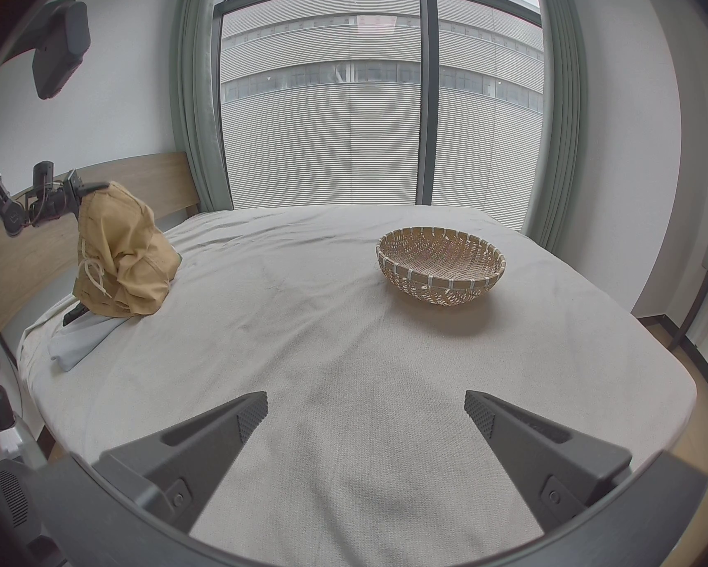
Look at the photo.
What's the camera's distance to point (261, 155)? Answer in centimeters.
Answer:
129.7cm
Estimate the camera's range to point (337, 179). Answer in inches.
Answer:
53.9in
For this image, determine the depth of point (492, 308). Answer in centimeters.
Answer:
36.5cm
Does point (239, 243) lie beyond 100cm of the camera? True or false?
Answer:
false
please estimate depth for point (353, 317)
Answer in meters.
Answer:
0.364m
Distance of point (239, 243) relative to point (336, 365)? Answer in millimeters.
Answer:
648mm
